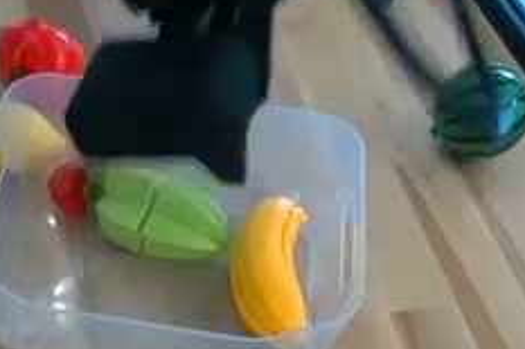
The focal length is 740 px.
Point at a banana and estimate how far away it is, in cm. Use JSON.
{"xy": [267, 289], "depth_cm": 39.6}
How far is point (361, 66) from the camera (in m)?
0.568
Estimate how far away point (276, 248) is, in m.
0.409
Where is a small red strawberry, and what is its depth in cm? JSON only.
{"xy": [70, 179], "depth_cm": 45.2}
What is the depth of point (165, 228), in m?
0.421
